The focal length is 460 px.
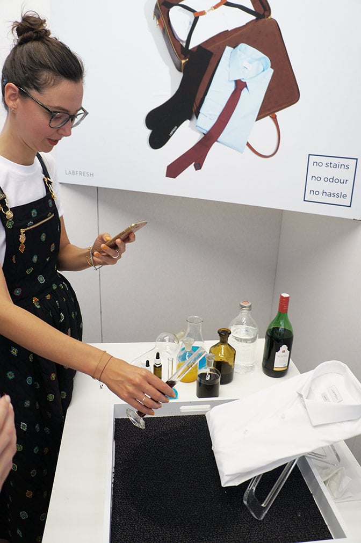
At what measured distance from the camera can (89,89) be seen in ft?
6.50

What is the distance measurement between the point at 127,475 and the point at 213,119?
1361 millimetres

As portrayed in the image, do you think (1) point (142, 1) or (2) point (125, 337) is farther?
(2) point (125, 337)

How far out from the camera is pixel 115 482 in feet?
3.34

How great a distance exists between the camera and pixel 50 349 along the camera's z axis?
1.08 meters

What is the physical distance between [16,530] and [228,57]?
174cm

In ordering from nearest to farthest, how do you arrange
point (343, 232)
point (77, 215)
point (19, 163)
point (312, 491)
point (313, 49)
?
point (312, 491)
point (19, 163)
point (313, 49)
point (343, 232)
point (77, 215)

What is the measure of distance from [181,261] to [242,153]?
0.93m

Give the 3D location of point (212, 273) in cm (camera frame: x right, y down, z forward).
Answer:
(19, 1, 266)

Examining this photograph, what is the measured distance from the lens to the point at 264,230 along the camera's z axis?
258cm

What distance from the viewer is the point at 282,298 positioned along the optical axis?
129 cm

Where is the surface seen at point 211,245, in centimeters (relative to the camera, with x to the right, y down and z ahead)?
(18, -15, 260)

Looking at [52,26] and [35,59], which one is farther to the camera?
[52,26]

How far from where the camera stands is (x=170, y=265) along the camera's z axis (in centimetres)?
263

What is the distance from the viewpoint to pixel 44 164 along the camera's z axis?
143 centimetres

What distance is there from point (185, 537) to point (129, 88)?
1.68 m

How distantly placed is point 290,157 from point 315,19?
0.46m

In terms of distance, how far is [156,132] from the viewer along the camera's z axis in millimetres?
1964

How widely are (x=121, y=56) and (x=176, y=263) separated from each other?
114 centimetres

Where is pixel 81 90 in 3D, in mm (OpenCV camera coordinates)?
(-273, -501, 1267)

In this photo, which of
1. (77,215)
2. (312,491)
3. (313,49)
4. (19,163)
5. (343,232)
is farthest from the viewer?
(77,215)

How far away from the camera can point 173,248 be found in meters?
2.59

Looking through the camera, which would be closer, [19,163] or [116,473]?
[116,473]
